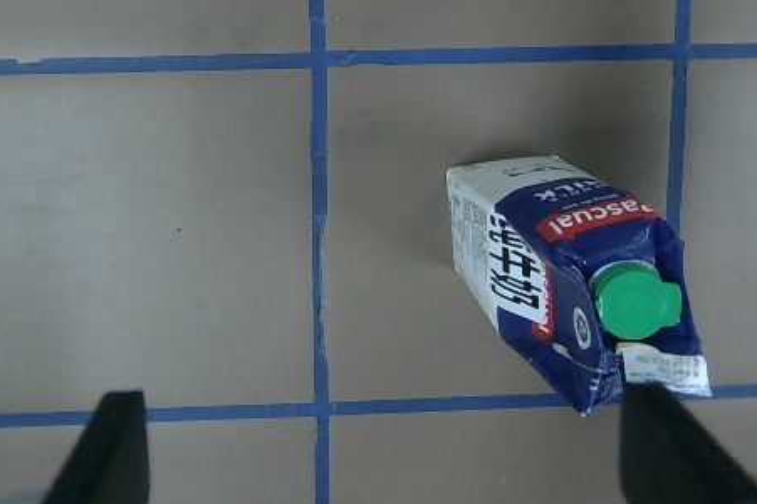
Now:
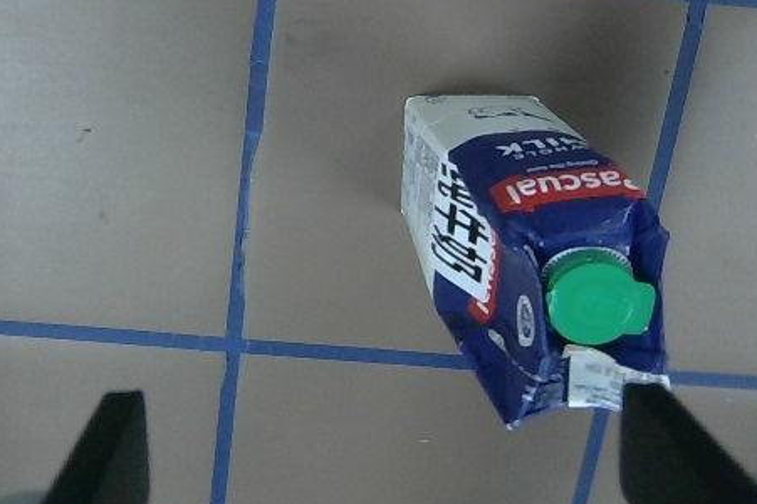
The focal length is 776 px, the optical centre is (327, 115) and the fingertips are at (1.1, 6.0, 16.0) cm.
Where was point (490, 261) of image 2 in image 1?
[544, 288]
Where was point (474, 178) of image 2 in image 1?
[520, 222]
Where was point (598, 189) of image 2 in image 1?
[622, 215]
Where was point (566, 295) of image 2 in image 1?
[610, 301]
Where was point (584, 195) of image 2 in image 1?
[612, 221]
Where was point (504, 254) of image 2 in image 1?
[555, 276]
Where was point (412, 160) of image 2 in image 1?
[460, 220]
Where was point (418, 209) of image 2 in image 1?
[474, 259]
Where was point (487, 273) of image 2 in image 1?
[543, 299]
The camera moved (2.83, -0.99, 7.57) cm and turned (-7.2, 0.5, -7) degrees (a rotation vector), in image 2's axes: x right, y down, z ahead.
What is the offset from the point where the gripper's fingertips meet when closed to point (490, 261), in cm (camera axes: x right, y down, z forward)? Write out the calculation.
Match in image 1: (544, 288)
Lens distortion: small
With the camera's turn undone = (544, 288) rotated by (7.2, -0.5, 7) degrees = (516, 212)
Parallax in y = 212 − 261 = -49 px
Pixels from centre = 212 − 115 = 97 px
Depth = (focal length × move down − pixels from centre × move ahead) / parallax = (776 × (-0.99) − 97 × 7.57) / (-49) = (-768.24 − 734.29) / (-49) = -1502.53 / (-49) = 30.7 cm
Right of the camera = (x − centre x) × depth / focal length = (490 − 327) × 30.7 / 776 = 6.4 cm
Down from the camera = (y − centre y) × depth / focal length = (261 − 115) × 30.7 / 776 = 5.8 cm
Offset = (right, down, depth) − fingertips = (6.4, 5.8, 30.7) − (1.1, 6.0, 16.0) = (5.3, -0.2, 14.7) cm
Is that point where the fingertips would close? no
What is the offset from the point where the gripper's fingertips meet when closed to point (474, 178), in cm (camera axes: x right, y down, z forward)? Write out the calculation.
Match in image 1: (520, 222)
Lens distortion: small
With the camera's turn undone = (520, 222) rotated by (7.2, -0.5, 7) degrees = (502, 146)
Parallax in y = 146 − 178 = -32 px
Pixels from centre = 146 − 115 = 31 px
Depth = (focal length × move down − pixels from centre × move ahead) / parallax = (776 × (-0.99) − 31 × 7.57) / (-32) = (-768.24 − 234.67) / (-32) = -1002.91 / (-32) = 31.3 cm
Right of the camera = (x − centre x) × depth / focal length = (474 − 327) × 31.3 / 776 = 5.9 cm
Down from the camera = (y − centre y) × depth / focal length = (178 − 115) × 31.3 / 776 = 2.5 cm
Offset = (right, down, depth) − fingertips = (5.9, 2.5, 31.3) − (1.1, 6.0, 16.0) = (4.8, -3.5, 15.3) cm
Is that point where the fingertips would close? no
